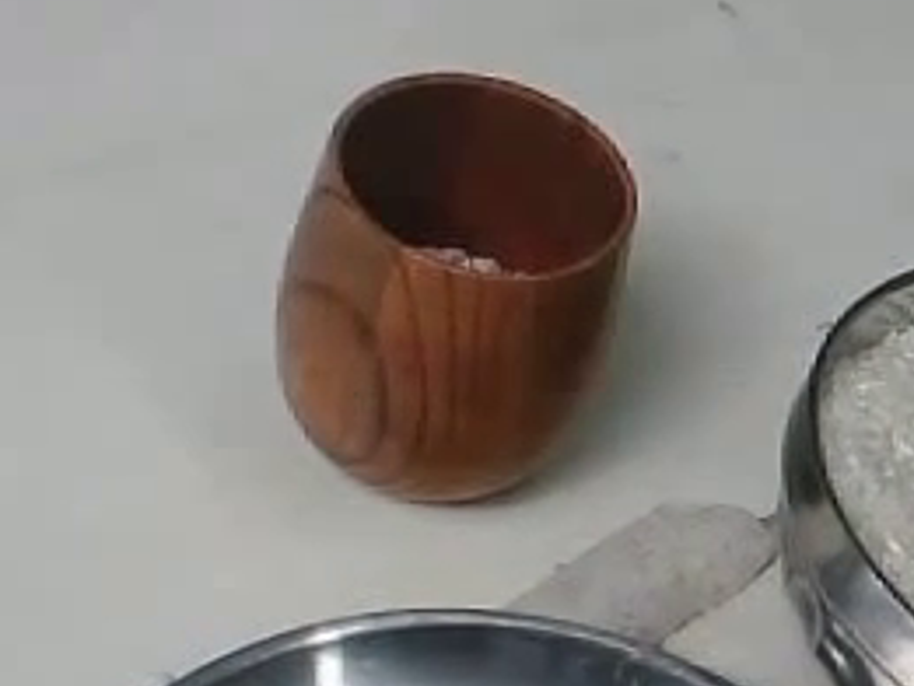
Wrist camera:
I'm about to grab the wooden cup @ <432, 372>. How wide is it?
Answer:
around 0.068 m
